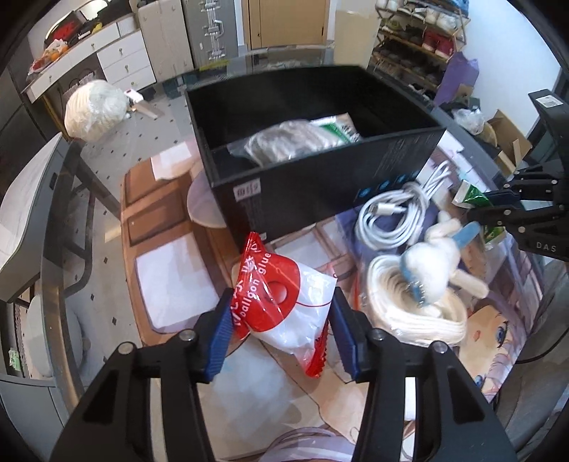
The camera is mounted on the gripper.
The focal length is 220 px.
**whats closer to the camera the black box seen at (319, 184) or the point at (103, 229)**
the black box seen at (319, 184)

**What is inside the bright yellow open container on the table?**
The open container is black rather than yellow, and it holds an item in clear and green plastic packaging.

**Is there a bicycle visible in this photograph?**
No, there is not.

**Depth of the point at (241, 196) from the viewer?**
10.2 centimetres

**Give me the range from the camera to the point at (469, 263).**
14.9 centimetres

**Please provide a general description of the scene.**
A robotic gripper with black fingers is positioned at a red and white package above a table with a patterned covering. The table also holds an open black container, coiled pale cable and other assorted items, while a second gripper is visible at the right. Furniture and shelves holding shoes appear in the background.

